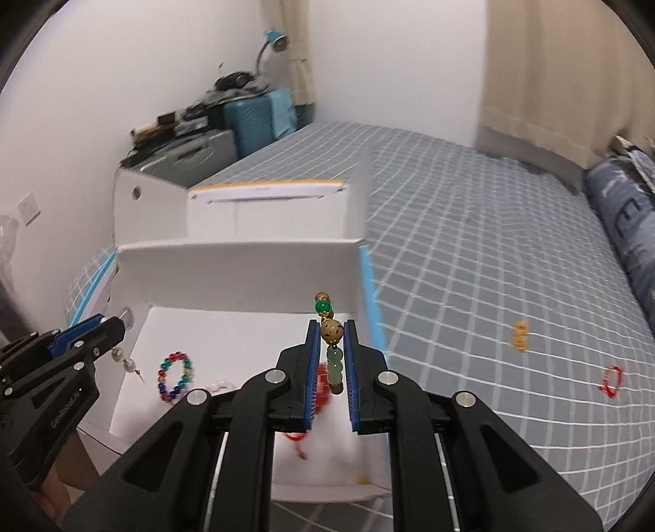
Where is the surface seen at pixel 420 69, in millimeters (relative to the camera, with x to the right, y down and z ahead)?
(380, -869, 811)

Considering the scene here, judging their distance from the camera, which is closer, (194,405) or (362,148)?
(194,405)

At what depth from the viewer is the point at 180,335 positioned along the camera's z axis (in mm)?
297

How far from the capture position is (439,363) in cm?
27.6

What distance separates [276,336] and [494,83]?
1.118 metres

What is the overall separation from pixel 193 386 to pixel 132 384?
10.9 cm

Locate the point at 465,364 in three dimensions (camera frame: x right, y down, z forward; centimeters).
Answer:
(16.6, 12.4, 27.2)

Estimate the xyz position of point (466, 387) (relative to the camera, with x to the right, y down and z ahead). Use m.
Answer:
(0.158, 0.145, 0.246)

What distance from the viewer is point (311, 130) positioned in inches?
42.45

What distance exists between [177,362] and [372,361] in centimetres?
29.6

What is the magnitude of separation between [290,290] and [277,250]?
0.062m

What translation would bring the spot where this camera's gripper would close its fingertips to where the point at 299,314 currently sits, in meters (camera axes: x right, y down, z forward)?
(-0.048, 0.028, 0.206)

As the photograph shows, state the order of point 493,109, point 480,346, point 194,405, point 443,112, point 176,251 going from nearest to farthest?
point 194,405
point 176,251
point 480,346
point 493,109
point 443,112

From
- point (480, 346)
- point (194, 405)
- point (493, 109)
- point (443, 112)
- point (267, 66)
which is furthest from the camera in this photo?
point (267, 66)

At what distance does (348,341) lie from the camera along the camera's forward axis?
10.1cm

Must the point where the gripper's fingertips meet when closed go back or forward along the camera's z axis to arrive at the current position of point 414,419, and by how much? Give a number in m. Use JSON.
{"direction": "back", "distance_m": 0.074}

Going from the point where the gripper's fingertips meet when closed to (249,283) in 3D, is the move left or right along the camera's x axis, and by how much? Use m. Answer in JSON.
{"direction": "left", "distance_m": 0.105}

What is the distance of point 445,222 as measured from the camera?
55.1cm

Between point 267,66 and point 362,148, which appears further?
point 267,66

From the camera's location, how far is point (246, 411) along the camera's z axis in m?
0.058

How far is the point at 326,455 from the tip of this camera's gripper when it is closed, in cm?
16.8

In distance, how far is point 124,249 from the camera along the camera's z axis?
25.1 cm

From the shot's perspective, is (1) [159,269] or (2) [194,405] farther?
(1) [159,269]

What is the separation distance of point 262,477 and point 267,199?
48.6 centimetres

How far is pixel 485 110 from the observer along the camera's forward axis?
2.377ft

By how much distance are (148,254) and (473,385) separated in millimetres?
438

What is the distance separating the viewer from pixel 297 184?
18.70 inches
